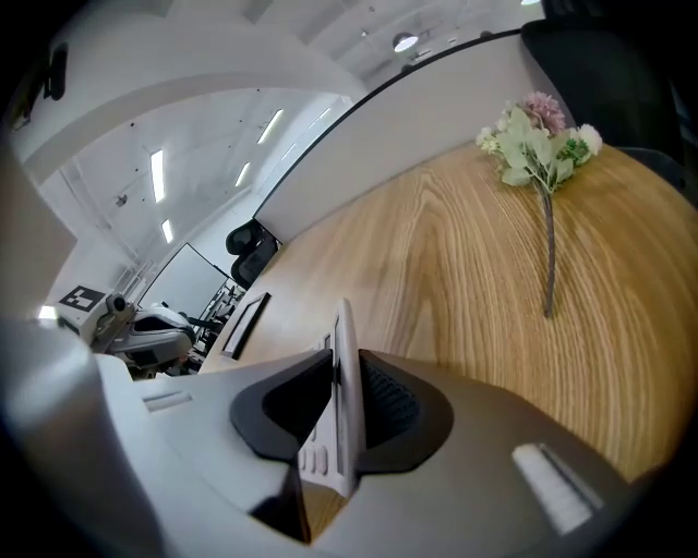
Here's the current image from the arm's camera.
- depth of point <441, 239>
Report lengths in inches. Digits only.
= 7.4
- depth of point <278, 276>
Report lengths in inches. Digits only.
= 21.9
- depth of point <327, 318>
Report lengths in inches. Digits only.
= 9.1
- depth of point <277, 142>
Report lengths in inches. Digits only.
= 168.9
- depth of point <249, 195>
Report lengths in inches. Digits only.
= 228.0
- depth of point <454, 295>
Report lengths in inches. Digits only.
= 5.3
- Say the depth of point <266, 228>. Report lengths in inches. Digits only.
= 36.0
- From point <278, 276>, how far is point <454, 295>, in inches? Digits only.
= 21.4
